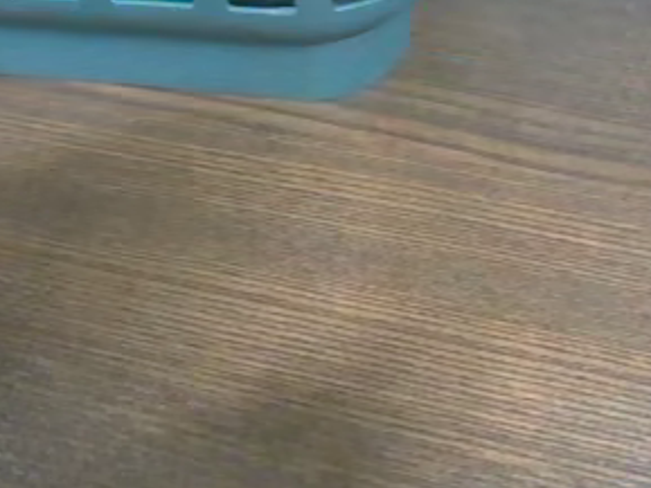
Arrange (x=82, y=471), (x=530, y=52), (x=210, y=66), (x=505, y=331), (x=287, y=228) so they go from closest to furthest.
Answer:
(x=82, y=471)
(x=505, y=331)
(x=287, y=228)
(x=210, y=66)
(x=530, y=52)

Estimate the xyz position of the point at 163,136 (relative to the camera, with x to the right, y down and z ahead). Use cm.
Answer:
(-5.6, -3.7, 25.8)

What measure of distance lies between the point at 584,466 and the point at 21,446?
0.490ft

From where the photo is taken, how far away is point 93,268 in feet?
0.742

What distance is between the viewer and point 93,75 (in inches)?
10.68

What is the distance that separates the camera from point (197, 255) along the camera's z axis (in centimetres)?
22.8

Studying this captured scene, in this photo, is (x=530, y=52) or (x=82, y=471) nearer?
(x=82, y=471)

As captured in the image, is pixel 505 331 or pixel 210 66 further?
pixel 210 66

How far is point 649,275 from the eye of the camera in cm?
21.9

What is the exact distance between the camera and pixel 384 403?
0.197 meters

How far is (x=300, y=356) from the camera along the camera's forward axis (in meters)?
0.206

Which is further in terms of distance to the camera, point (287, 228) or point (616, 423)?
point (287, 228)

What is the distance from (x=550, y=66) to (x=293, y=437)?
6.67 inches

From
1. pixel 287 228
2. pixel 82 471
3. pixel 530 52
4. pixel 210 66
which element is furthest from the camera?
pixel 530 52

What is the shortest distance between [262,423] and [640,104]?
17.5cm

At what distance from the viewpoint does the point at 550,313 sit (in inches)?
8.36

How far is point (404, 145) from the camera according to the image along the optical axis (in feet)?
0.830

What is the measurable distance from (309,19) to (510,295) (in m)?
0.104

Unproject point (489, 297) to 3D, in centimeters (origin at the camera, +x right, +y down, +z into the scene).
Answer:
(4.9, 1.6, 21.6)

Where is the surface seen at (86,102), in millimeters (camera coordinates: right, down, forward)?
(-86, -51, 269)

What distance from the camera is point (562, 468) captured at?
0.608 ft

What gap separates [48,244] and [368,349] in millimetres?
107

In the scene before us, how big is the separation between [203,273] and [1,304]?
61 millimetres
